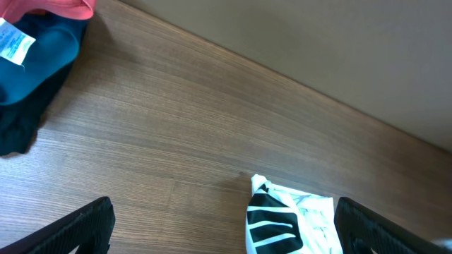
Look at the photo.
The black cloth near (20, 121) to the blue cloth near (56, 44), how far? about 11.5 centimeters
